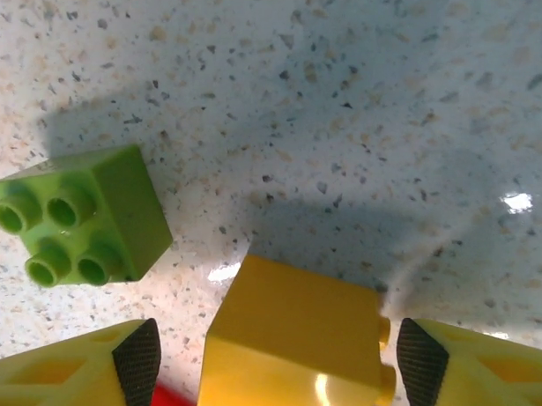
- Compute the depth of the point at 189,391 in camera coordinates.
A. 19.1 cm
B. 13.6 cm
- B.
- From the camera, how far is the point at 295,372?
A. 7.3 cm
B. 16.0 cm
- A.
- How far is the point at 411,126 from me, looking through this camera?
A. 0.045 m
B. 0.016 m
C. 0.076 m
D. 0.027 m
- C.
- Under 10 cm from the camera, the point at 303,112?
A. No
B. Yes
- B.
